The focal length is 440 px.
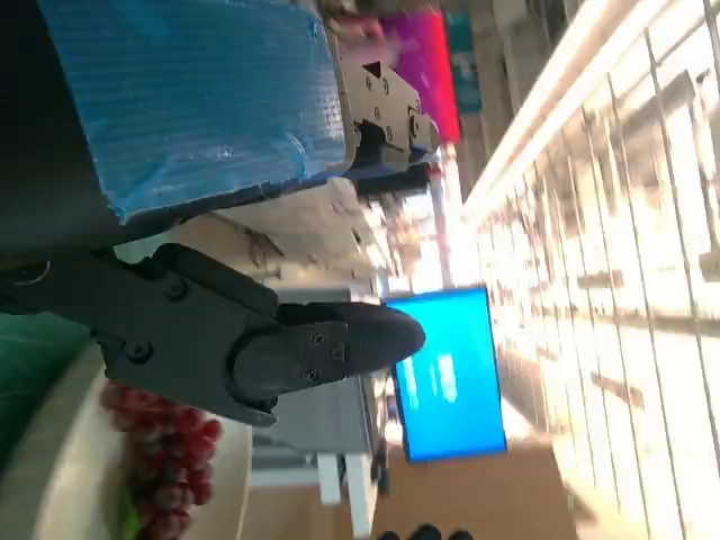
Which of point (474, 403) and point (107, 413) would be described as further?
point (474, 403)

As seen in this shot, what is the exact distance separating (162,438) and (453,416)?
4.863 feet

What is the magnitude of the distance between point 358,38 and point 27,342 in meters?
1.818

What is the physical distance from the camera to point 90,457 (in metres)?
0.304

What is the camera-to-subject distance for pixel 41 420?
0.237m

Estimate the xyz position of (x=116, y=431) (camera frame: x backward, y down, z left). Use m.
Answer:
(-0.334, 0.121, 0.185)

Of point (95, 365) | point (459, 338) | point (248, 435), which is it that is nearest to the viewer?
point (95, 365)

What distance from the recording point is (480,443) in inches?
65.80

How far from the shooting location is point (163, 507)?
329 mm

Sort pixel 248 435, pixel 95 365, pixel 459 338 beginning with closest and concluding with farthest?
pixel 95 365 < pixel 248 435 < pixel 459 338

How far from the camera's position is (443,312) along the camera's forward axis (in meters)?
1.613

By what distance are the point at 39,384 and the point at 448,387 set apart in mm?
1529

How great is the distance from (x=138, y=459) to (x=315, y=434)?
100.1 centimetres

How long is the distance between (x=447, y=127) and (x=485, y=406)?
1.254 meters

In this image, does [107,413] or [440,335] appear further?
[440,335]

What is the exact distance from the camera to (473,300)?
159.5 centimetres

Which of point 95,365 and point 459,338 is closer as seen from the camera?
point 95,365

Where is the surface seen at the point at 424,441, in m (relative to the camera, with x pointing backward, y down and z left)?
(-1.689, 0.648, -0.254)

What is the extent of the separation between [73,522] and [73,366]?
10.1cm

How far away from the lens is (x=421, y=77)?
2021 millimetres

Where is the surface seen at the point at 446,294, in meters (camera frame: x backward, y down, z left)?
(-1.605, 0.077, -0.318)

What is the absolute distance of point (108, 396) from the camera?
313mm

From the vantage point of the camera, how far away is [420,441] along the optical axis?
5.547 ft
